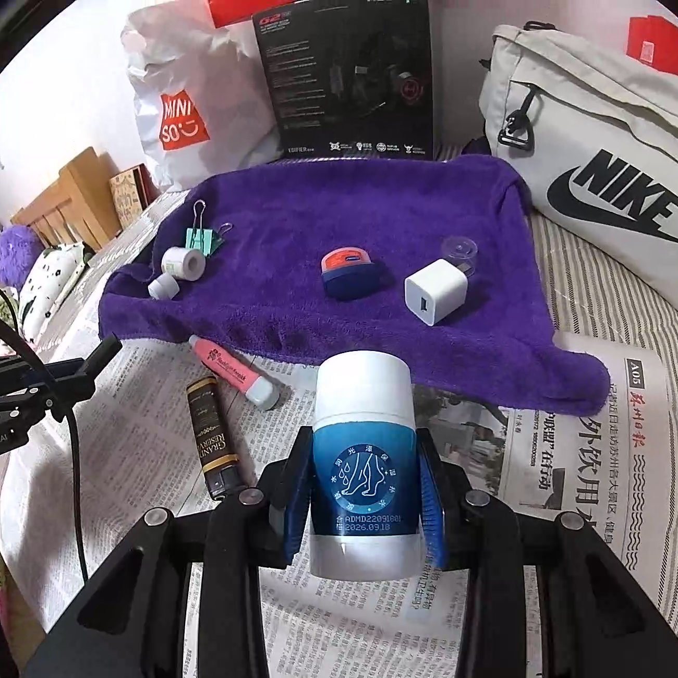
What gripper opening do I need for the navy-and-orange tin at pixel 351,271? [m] 0.039 m
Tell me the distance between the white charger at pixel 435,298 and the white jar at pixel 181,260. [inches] I get 8.1 in.
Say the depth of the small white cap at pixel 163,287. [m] Somewhere near 0.226 m.
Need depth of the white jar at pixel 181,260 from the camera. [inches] Somewhere near 9.0 in.
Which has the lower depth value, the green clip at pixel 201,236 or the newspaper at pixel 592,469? the newspaper
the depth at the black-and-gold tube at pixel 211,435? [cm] The camera is 16.2 cm from the black-and-gold tube at pixel 211,435.
